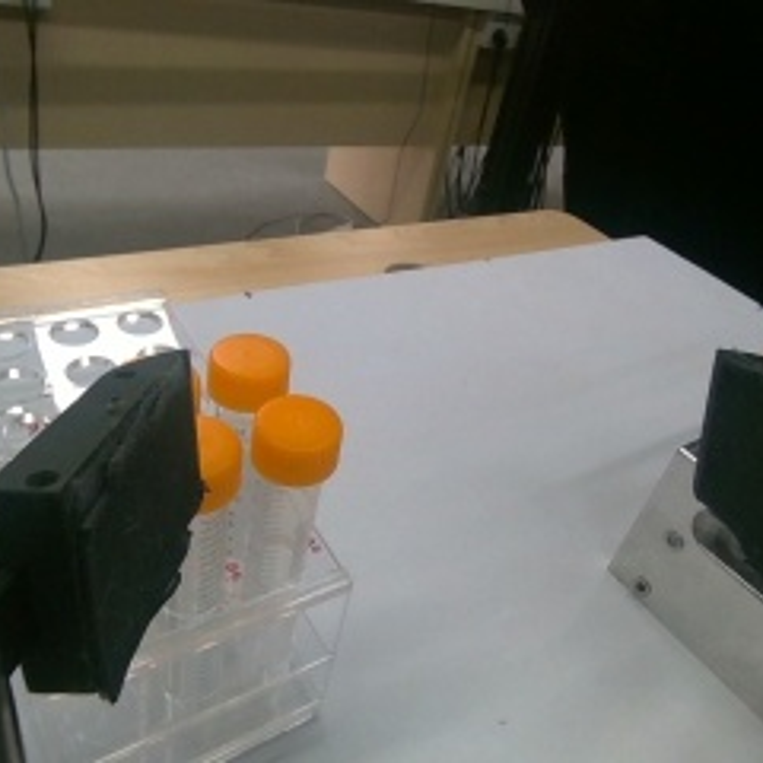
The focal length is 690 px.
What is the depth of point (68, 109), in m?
1.356
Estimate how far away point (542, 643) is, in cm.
26.7
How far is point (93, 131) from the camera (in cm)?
140.7
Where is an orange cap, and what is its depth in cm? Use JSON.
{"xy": [297, 430], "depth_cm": 15.7}
